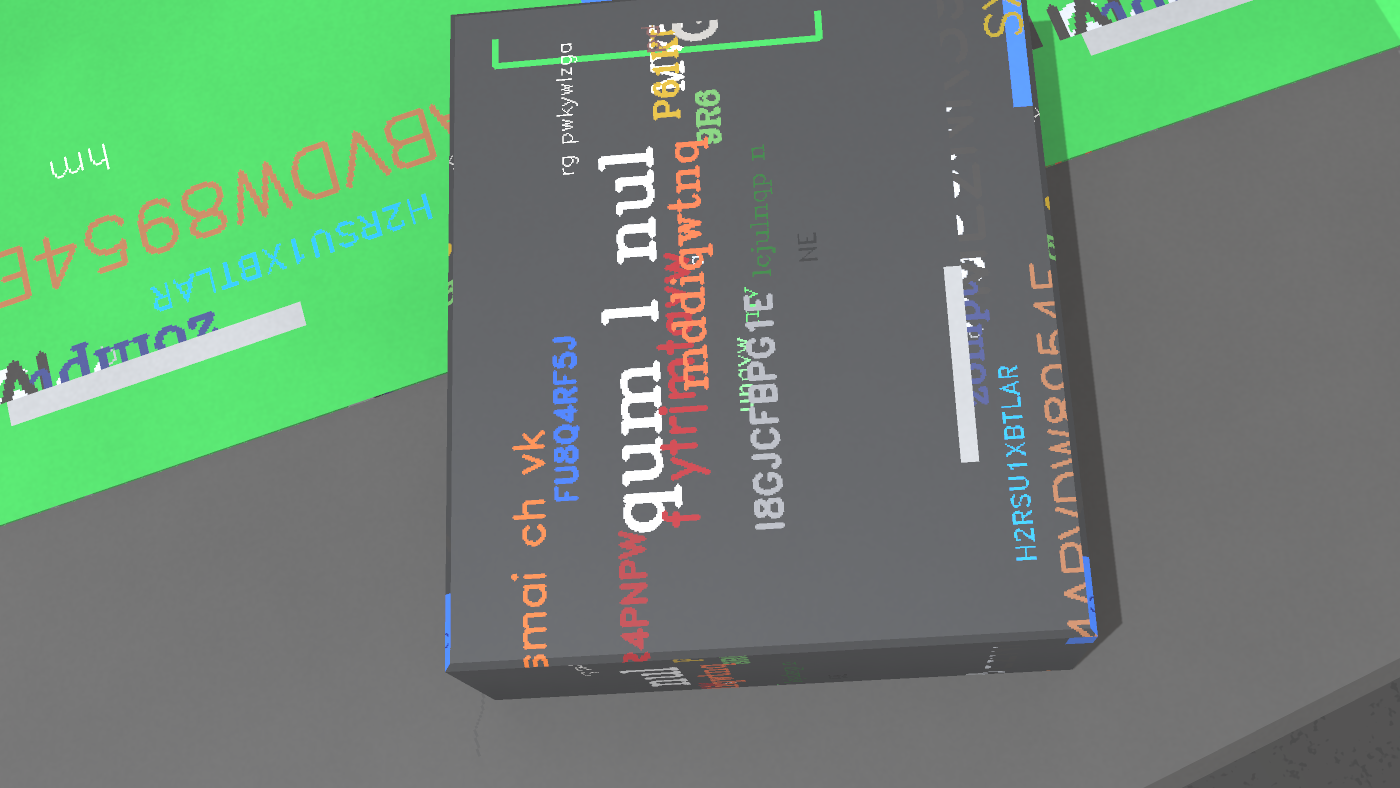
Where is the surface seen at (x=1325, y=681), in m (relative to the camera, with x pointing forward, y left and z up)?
(0.200, -0.075, -0.035)

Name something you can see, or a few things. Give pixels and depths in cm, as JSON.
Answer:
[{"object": "box", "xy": [754, 350], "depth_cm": 19.1}]

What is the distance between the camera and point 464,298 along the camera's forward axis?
7.75 inches

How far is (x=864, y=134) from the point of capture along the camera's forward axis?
0.649 feet

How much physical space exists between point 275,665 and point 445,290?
5.5cm

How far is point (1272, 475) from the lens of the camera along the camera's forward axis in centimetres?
20.8

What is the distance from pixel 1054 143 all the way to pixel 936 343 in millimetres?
49

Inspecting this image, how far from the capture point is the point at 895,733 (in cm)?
20.3

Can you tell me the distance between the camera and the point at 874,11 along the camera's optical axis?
0.202m

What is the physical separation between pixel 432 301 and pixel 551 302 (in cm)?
3.6

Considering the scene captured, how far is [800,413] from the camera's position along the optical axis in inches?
7.41

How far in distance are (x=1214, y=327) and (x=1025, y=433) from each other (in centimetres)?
4.4

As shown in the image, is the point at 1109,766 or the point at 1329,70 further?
the point at 1329,70

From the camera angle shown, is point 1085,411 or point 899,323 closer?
point 899,323

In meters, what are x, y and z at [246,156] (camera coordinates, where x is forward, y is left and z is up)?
(0.236, 0.065, 0.034)

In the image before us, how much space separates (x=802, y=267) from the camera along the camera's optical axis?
0.635 feet

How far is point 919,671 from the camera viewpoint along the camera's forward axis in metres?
0.198

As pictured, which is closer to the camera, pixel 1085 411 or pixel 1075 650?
pixel 1075 650
